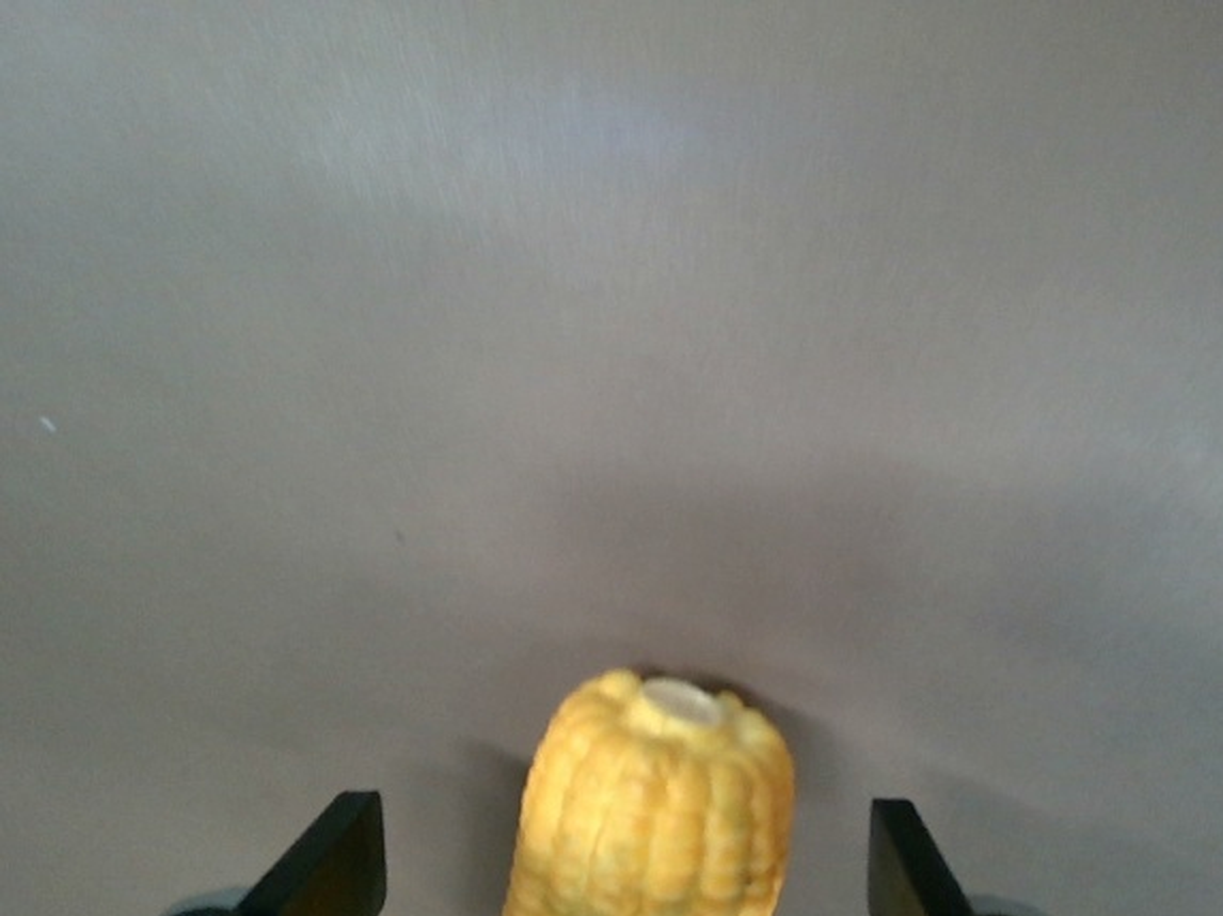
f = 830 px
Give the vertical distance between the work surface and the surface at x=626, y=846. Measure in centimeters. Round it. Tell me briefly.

It's 4 cm up.

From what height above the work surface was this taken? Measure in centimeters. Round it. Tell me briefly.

The camera is at 16 cm.

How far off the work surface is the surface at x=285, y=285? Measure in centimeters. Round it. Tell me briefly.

Its height is 0 cm.

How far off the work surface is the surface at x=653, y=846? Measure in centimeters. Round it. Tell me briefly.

It's 4 cm up.

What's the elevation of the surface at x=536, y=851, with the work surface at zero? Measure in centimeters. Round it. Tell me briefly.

Its height is 3 cm.

